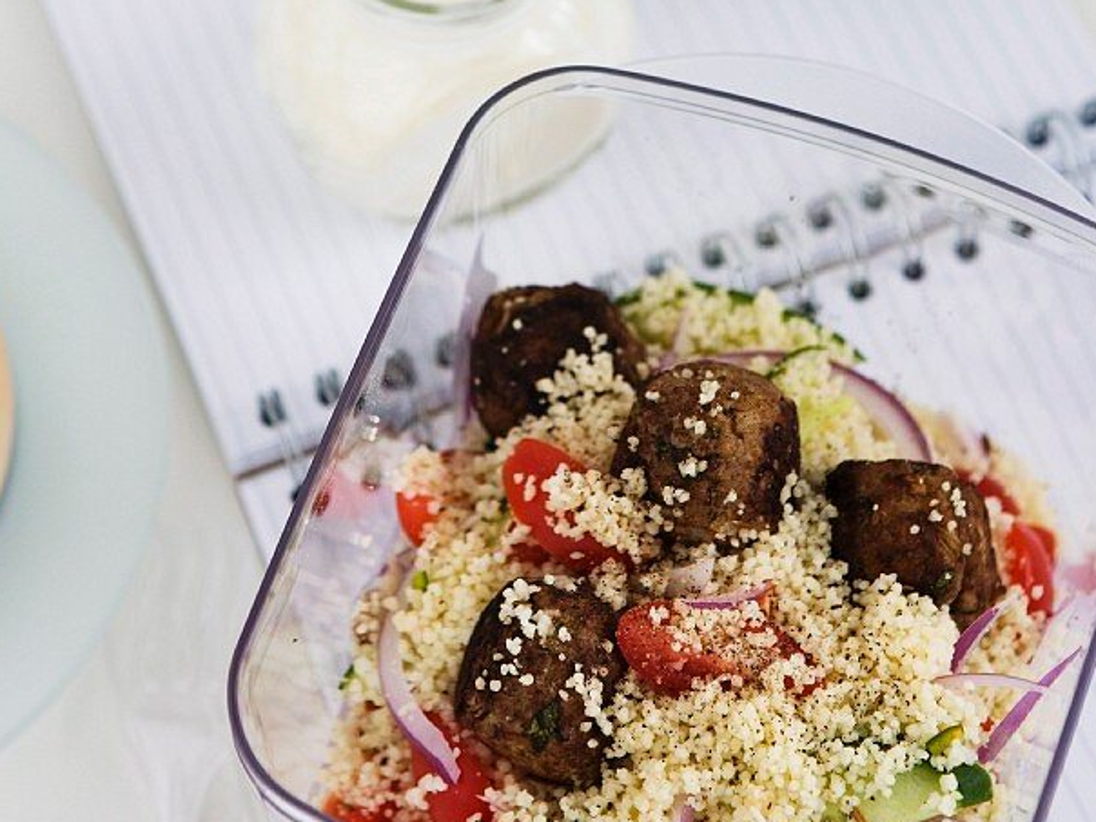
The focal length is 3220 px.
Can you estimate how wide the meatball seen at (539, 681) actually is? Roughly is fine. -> 0.03 m
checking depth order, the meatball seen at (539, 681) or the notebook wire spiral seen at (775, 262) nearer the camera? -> the meatball
